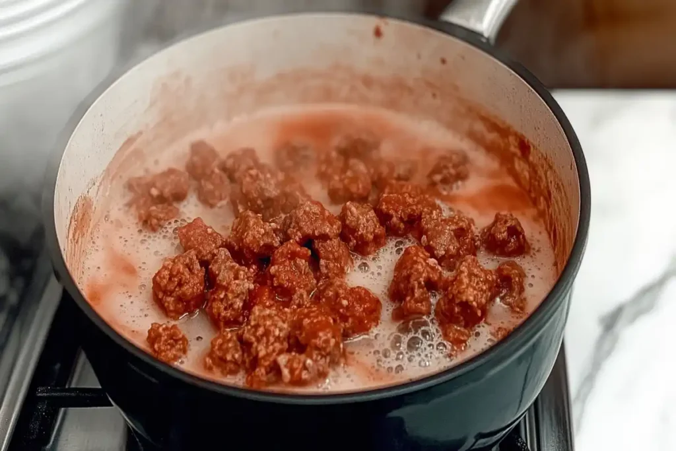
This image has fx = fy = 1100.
The real width of the pot rim is roughly 8 inches.
From where the picture was taken, the ground beef crumble seen at [467, 295] is about 18 inches away.
